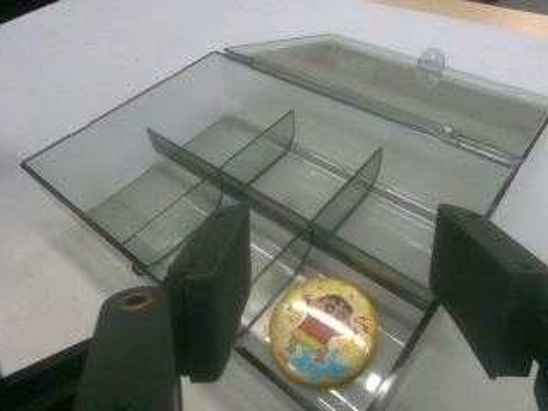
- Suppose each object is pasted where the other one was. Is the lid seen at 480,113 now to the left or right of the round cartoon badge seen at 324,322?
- Left.
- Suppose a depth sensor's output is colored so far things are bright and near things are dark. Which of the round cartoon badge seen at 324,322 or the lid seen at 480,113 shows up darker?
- The round cartoon badge.
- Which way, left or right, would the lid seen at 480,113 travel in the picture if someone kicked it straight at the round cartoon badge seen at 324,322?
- Left.
